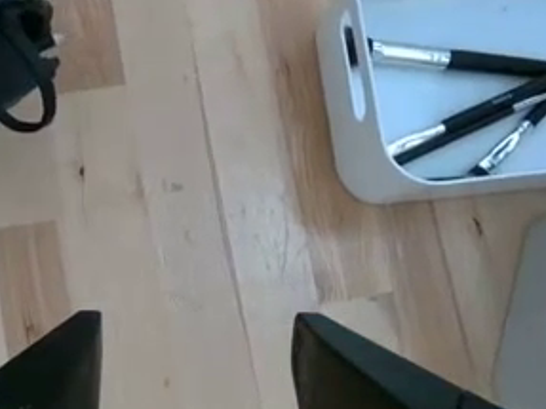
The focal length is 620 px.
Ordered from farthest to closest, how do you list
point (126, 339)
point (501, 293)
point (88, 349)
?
point (501, 293) > point (126, 339) > point (88, 349)

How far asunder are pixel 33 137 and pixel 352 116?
0.178 m

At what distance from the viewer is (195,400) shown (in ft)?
1.098

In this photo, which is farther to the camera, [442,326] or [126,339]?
[442,326]

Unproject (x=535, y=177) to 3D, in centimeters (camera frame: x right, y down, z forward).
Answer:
(12.5, -1.2, 33.7)

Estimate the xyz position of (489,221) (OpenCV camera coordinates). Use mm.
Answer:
(123, 11, 395)

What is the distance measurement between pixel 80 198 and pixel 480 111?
0.236m

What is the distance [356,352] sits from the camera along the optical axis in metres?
0.090

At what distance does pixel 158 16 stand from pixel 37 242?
0.156 meters

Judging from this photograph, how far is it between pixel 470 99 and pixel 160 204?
0.643 ft

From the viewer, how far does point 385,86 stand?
0.393 meters

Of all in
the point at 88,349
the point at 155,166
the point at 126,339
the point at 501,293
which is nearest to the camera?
the point at 88,349

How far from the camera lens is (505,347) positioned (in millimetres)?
375

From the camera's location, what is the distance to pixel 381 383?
80 millimetres

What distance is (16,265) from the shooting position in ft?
1.068

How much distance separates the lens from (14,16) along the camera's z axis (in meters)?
0.221

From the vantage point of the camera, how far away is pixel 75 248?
1.100 feet

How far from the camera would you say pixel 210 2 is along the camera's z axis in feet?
1.259

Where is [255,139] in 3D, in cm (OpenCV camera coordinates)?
(-1.2, -3.8, 37.3)

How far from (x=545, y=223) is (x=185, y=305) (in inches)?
8.15

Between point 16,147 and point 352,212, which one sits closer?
point 16,147

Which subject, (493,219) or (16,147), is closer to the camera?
(16,147)

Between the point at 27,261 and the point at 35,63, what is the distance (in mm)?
140
